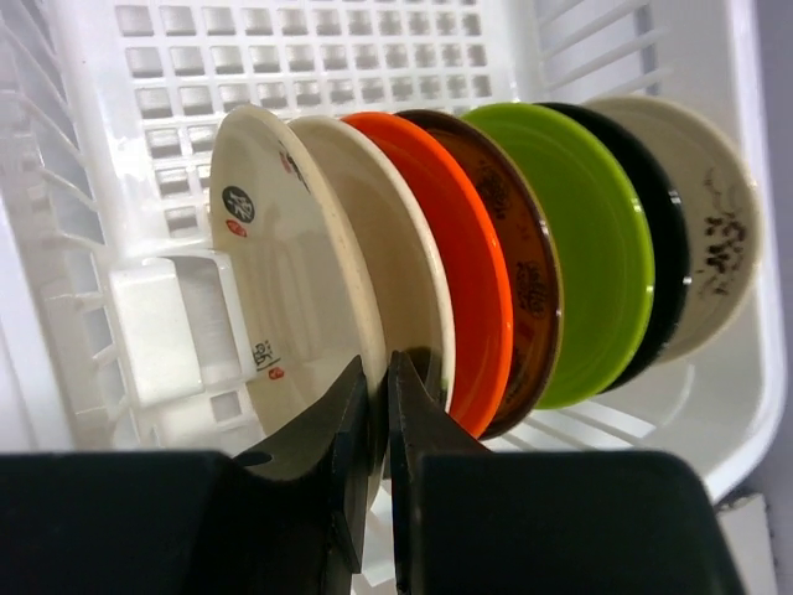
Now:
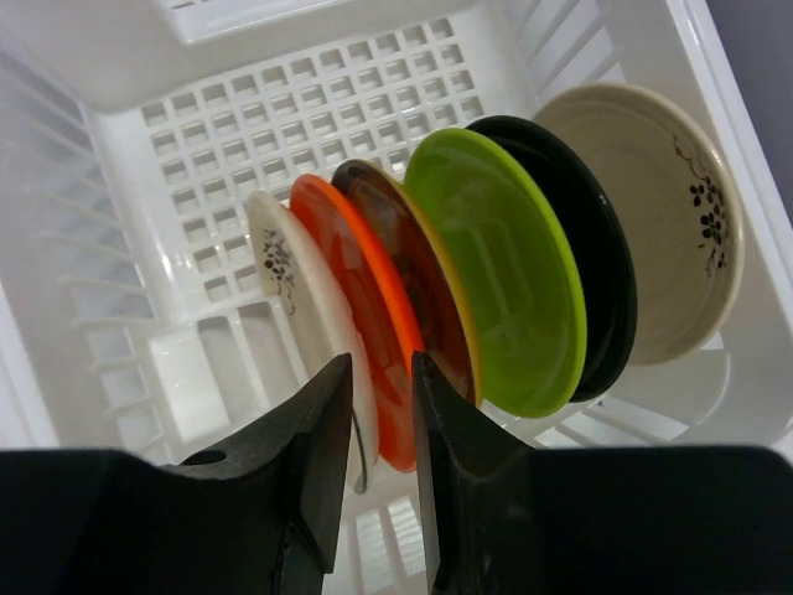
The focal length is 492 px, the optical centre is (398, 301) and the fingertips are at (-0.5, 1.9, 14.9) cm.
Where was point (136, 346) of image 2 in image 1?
[101, 280]
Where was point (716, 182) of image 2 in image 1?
[745, 218]
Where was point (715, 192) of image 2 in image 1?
[737, 227]
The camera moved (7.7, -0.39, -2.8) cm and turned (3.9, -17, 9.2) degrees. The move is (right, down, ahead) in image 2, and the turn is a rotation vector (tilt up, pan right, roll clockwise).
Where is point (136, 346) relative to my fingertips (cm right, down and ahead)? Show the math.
Same point in image 1: (101, 280)
Lens distortion: small
Corrected for the turn = (101, 280) rotated by (-3.9, 17, -9.2) degrees = (276, 345)
Disparity in x = 276 - 136 = 140 px
Pixels from centre = 276 - 398 = -122 px
Depth = (focal length * move right - pixels from centre * move ahead) / disparity = (492 * 7.7 - (-122) * (-2.8)) / 140 = (3788.4 - 341.6) / 140 = 3446.8 / 140 = 24.6 cm
Right of the camera = (x - centre x) * depth / focal length = (136 - 398) * 24.6 / 492 = -13.1 cm
Down from the camera = (y - centre y) * depth / focal length = (346 - 301) * 24.6 / 492 = 2.2 cm
Offset = (right, down, depth) - fingertips = (-13.1, 2.2, 24.6) - (-0.5, 1.9, 14.9) = (-12.6, 0.3, 9.7) cm
Is that point where the fingertips would close? no
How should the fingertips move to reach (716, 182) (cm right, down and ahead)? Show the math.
Same point in image 1: (745, 218)
Lens distortion: small
Corrected for the turn = (745, 218) rotated by (-3.9, 17, -9.2) degrees = (998, 147)
Disparity in x = 998 - 716 = 282 px
Pixels from centre = 998 - 398 = 600 px
Depth = (focal length * move right - pixels from centre * move ahead) / disparity = (492 * 7.7 - 600 * (-2.8)) / 282 = (3788.4 - (-1680)) / 282 = 5468.4 / 282 = 19.4 cm
Right of the camera ~ 12.7 cm
Down from the camera ~ -4.7 cm
Offset = (right, down, depth) - fingertips = (12.7, -4.7, 19.4) - (-0.5, 1.9, 14.9) = (13.2, -6.6, 4.5) cm
Is that point where the fingertips would close? no
